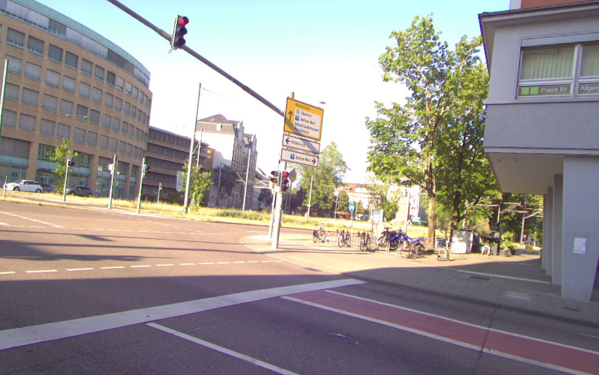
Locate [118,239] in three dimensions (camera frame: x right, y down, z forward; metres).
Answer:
(-5.71, 1.57, 12.76)

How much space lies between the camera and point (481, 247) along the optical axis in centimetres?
3474

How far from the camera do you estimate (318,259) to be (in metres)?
15.2

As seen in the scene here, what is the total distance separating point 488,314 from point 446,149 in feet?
79.8

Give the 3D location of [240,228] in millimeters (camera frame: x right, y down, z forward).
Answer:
(-3950, 2675, 27459)

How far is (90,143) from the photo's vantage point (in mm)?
67608

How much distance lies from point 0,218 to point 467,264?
68.2 ft

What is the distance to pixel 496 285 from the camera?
13596 mm

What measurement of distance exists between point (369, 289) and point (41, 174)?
66.1 meters

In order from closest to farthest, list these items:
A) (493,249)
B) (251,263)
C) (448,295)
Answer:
(448,295) < (251,263) < (493,249)

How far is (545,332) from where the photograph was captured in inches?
317

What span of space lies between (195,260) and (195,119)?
2836 cm

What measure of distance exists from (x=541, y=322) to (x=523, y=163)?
22.7 feet

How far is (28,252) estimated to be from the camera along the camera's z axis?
27.4ft

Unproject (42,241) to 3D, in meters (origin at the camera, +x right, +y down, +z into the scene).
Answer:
(-6.45, 1.30, 10.03)

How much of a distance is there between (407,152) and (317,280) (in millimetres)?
17237

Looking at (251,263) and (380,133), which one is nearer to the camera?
(251,263)

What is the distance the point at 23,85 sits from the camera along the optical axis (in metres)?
56.8

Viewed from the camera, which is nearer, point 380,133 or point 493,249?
point 380,133

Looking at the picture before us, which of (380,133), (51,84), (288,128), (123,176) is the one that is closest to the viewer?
(288,128)

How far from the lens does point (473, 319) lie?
27.2 feet

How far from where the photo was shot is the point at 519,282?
1546 centimetres

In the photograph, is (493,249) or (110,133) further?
(110,133)
